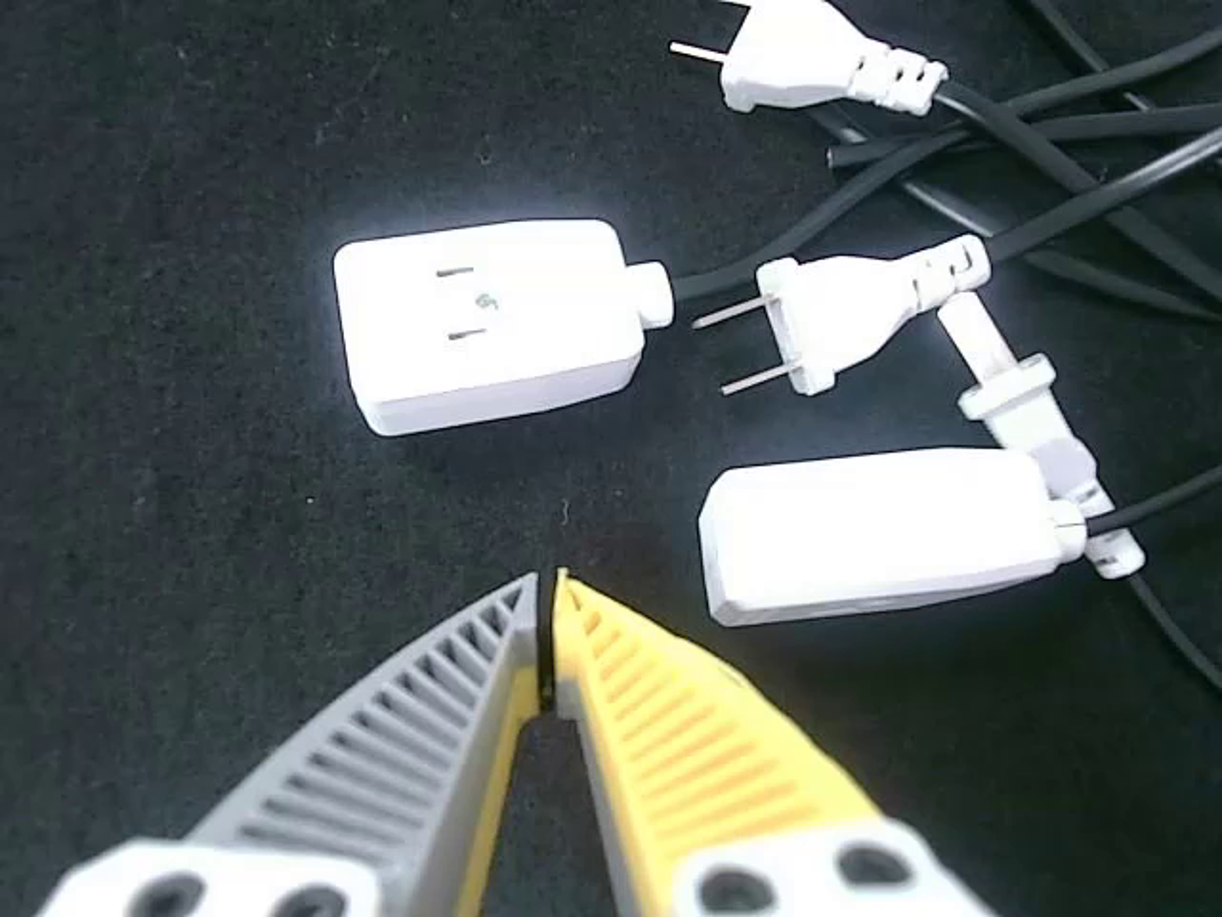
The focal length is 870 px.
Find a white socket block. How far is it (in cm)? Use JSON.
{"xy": [485, 339], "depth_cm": 14.3}
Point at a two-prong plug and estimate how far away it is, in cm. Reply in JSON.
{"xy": [839, 331], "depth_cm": 14.9}
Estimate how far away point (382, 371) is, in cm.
14.1
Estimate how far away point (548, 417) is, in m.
0.16
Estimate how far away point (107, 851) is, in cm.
14.4
